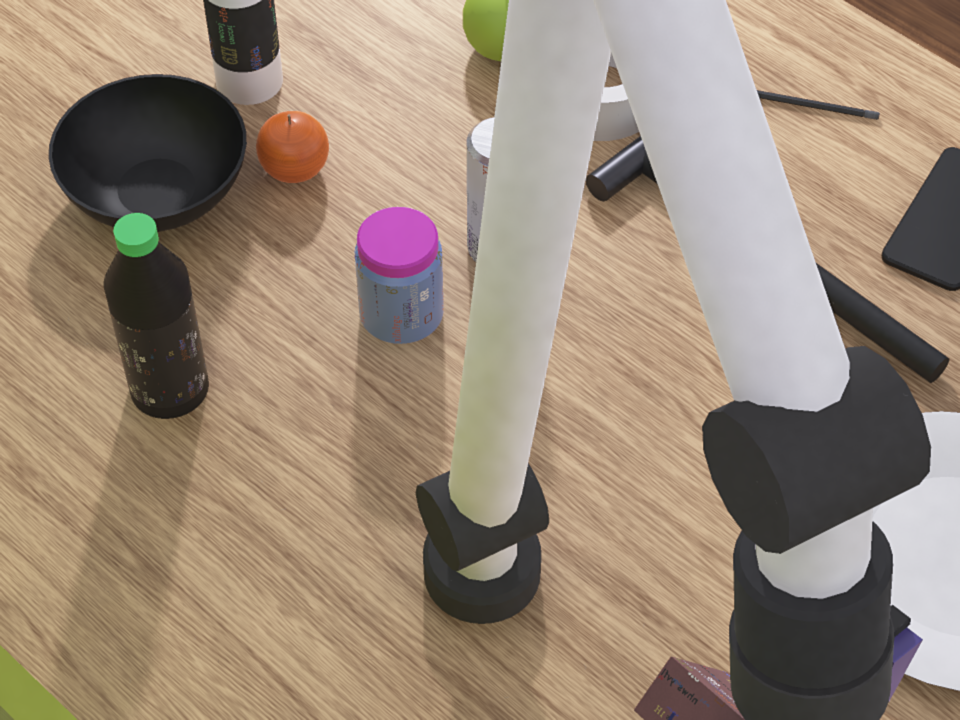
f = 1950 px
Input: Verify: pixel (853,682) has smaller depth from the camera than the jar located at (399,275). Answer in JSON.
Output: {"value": true}
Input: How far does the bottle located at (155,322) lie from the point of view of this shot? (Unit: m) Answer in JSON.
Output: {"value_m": 1.42}
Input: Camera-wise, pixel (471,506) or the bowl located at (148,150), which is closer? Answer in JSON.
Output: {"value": "pixel (471,506)"}
